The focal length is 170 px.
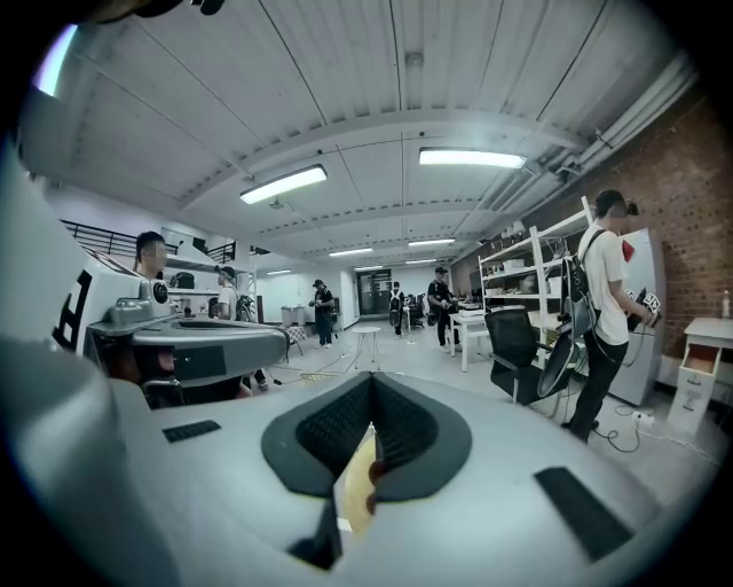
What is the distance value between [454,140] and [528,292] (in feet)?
8.013

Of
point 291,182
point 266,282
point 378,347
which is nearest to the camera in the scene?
point 291,182

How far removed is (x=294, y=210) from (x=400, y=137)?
2115mm

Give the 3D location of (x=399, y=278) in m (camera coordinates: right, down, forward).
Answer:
(0.862, -0.305, 5.255)

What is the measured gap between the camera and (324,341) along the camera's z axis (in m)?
4.191

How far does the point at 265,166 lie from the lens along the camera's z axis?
1560 mm

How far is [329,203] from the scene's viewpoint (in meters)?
2.898

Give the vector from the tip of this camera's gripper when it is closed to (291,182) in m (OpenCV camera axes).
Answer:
(-0.899, -1.249, 1.583)

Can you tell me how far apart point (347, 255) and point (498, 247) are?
397.2 cm

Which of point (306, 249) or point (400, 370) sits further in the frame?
point (306, 249)

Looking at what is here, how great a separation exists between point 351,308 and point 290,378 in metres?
3.101

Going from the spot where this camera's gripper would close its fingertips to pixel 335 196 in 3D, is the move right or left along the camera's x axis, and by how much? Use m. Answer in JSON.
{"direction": "left", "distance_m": 0.605}

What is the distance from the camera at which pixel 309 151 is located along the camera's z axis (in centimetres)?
164.8

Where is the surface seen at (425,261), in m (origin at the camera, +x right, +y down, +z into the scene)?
(1.670, -0.798, 5.143)

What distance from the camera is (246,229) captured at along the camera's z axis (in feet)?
11.207

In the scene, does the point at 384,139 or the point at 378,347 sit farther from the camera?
the point at 378,347

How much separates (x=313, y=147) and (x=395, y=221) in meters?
2.654

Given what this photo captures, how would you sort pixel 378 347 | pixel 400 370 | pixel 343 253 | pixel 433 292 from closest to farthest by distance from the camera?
pixel 400 370
pixel 433 292
pixel 378 347
pixel 343 253

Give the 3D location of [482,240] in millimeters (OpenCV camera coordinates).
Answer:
(2642, -1130, 3606)

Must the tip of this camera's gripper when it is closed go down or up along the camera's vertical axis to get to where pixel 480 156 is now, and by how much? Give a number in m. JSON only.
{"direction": "up", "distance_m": 1.387}

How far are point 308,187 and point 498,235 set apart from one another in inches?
174.18

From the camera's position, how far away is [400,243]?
16.308ft

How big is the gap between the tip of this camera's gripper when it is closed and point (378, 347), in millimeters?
3987

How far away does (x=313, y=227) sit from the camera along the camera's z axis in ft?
11.445

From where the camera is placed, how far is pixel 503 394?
1.464 m

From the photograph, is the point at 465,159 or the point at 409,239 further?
the point at 409,239

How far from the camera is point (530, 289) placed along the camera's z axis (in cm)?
213.6
